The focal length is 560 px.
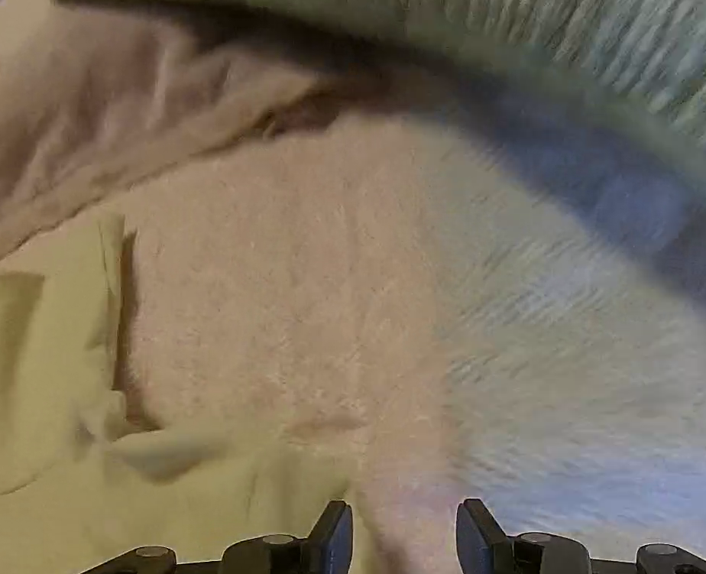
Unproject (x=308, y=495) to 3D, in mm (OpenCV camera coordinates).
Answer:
(-16, 70, 185)

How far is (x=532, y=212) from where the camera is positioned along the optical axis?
0.711ft

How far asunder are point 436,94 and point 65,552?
26.1 cm

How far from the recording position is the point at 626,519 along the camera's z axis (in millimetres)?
149

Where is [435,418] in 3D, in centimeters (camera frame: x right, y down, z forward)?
(2.8, 4.5, 19.0)

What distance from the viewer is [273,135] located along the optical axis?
0.29 metres

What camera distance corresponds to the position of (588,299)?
0.19 metres

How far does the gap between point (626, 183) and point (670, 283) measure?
0.05 m

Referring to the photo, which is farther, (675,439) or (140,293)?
(140,293)

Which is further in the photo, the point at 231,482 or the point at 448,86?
the point at 448,86

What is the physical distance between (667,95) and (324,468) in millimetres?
166

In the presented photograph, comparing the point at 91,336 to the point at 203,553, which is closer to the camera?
the point at 203,553

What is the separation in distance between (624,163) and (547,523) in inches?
5.64

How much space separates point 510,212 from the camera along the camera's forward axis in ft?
0.72

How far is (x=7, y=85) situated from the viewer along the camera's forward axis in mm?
317

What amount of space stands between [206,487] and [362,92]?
0.657 feet

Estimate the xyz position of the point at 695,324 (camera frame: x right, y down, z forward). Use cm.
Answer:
(11.8, 0.9, 17.2)

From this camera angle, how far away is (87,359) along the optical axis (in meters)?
0.23

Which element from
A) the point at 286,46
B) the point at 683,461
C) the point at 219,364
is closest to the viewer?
the point at 683,461

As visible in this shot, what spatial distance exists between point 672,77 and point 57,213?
1.133 feet

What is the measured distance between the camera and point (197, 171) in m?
0.30

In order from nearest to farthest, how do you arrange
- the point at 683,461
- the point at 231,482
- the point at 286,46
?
the point at 683,461 < the point at 231,482 < the point at 286,46

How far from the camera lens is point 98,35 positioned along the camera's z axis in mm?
303
